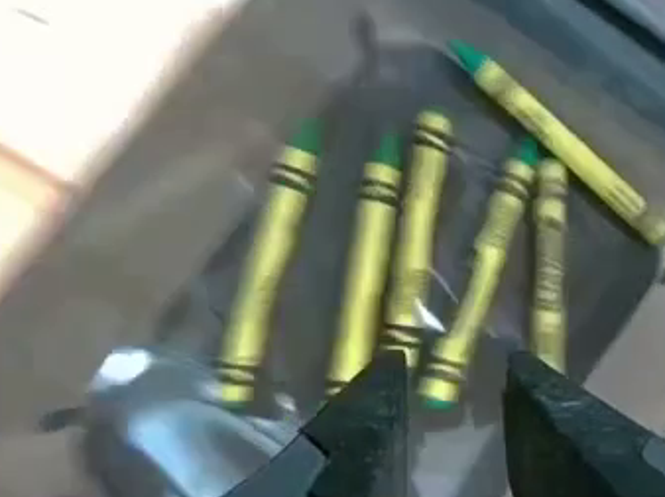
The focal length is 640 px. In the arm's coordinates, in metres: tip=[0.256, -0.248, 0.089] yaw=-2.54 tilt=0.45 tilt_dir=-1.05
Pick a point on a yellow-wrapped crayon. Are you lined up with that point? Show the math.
Yellow-wrapped crayon: pixel (447, 360)
Going straight down, the gripper lands at: (430, 367)
Gap right in the image ≈ 0.005 m
Gap up in the image ≈ 0.002 m
Image right, in the arm's axes = (cos(yaw), sin(yaw)) = (cos(-2.54), sin(-2.54)) = (-0.824, -0.566)
Image up, in the arm's axes = (-sin(yaw), cos(yaw)) = (0.566, -0.824)
Move = gap right × image right + gap up × image up = 0.005 × (-0.824, -0.566) + 0.002 × (0.566, -0.824) = (-0.003, -0.004) m
New position = tip + move = (0.256, -0.248) + (-0.003, -0.004) = (0.253, -0.252) m
Length of the move = √((-0.003)² + (-0.004)²) = 0.005 m
Lined up (within 0.02 m)? 0.005 < 0.02, so yes
